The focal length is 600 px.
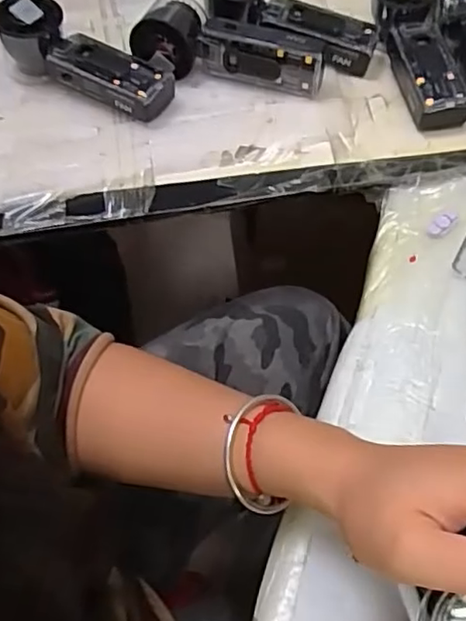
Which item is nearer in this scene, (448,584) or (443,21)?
(448,584)

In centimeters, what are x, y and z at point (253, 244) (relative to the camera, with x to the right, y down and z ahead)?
(3.6, -11.8, 104.9)

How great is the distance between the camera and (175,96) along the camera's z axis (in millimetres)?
521

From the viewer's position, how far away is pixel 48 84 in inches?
21.19

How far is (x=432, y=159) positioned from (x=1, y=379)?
360 mm

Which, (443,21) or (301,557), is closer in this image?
(301,557)

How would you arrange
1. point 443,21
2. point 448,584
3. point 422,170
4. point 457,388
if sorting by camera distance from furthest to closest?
point 443,21, point 422,170, point 457,388, point 448,584

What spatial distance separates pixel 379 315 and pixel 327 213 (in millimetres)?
551

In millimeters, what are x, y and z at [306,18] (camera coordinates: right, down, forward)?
(66, -260, 516)

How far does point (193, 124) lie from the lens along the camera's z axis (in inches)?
19.72

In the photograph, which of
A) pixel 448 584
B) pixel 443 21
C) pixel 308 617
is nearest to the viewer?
pixel 448 584

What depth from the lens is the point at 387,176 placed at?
469 mm

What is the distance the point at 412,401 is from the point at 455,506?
142 millimetres

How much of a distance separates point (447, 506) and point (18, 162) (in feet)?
1.348

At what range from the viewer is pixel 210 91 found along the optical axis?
0.525m

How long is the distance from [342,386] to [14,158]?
32.2cm

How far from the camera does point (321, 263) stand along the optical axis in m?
0.980

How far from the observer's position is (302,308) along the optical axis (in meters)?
0.540

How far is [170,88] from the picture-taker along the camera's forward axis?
50.8 centimetres

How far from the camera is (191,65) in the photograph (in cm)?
51.5

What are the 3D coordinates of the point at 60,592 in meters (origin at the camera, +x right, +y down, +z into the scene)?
(-0.086, 0.142, 0.313)

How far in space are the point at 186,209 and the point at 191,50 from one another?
151mm
